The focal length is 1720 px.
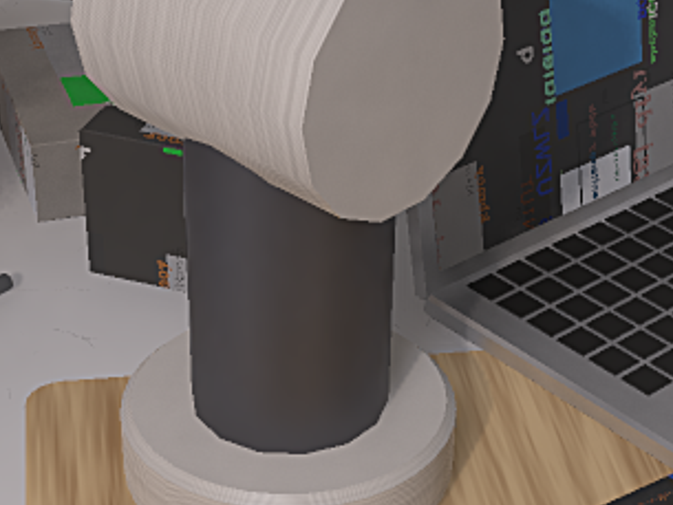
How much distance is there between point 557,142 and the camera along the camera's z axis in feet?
2.67

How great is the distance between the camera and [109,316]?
78.6cm

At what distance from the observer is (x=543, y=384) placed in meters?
0.74

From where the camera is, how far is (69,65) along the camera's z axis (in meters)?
0.91

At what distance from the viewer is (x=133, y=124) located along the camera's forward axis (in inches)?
30.79

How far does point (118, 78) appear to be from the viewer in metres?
0.60

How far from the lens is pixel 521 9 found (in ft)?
2.56

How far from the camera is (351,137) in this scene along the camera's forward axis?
0.56 meters
